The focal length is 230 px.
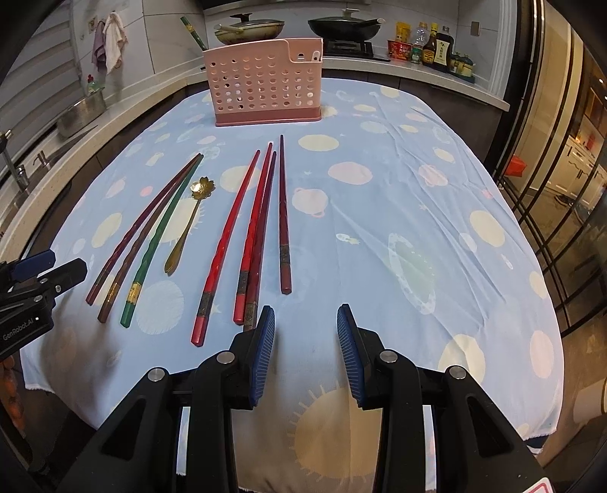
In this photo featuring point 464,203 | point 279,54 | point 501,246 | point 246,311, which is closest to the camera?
point 246,311

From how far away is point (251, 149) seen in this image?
11.11 inches

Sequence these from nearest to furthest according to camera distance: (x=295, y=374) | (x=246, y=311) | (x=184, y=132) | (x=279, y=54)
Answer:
(x=295, y=374) → (x=246, y=311) → (x=279, y=54) → (x=184, y=132)

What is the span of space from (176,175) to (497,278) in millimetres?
380

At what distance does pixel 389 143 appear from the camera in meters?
0.292

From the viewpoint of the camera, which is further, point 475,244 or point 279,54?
point 279,54

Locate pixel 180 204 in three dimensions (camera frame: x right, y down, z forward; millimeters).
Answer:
(-134, -55, 225)

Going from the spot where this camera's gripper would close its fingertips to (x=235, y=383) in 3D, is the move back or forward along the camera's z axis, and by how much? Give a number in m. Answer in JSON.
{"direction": "back", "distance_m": 0.059}

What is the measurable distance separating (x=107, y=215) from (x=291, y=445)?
1.055ft

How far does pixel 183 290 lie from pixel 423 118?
503 millimetres

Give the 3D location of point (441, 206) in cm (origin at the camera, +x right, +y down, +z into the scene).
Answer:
(14.6, -5.2, 21.7)

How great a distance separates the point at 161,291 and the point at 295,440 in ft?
0.483

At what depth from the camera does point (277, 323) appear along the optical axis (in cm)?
15.0

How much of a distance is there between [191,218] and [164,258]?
0.051 metres

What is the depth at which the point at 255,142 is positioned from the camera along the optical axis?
0.967 ft

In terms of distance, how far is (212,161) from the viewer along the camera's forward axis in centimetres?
27.1

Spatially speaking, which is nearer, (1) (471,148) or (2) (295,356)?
(2) (295,356)

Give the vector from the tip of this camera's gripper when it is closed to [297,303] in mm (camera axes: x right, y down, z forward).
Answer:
(-7, -3, 29)

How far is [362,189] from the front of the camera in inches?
9.00

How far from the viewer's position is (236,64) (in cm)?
25.5

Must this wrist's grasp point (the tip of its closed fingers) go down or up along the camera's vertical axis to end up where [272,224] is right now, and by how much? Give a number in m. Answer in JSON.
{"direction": "up", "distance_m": 0.063}

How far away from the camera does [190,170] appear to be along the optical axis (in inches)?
10.29

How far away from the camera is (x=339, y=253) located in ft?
0.600

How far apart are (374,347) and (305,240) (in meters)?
0.118

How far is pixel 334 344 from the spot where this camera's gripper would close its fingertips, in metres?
0.029

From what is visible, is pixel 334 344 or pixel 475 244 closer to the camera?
pixel 334 344

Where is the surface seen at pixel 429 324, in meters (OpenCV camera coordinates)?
(0.088, 0.049, 0.145)
